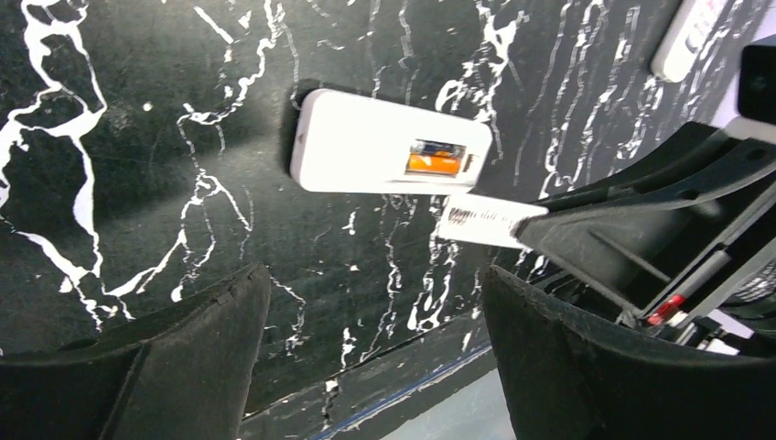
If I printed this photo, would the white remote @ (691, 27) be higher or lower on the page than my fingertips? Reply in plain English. The white remote @ (691, 27) is higher in the photo.
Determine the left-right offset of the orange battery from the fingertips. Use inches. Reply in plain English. Maybe 1.0 inches right.
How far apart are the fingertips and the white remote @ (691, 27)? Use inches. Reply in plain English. About 15.9 inches straight-line.
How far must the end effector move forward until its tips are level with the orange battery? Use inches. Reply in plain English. 3.5 inches in the pointing direction.
